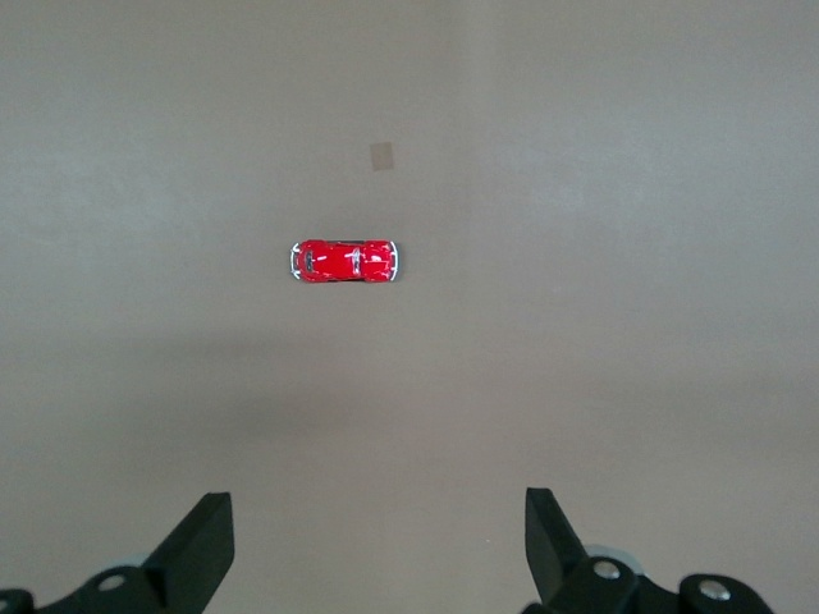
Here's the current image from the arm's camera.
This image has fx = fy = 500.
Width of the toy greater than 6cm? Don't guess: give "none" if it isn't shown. no
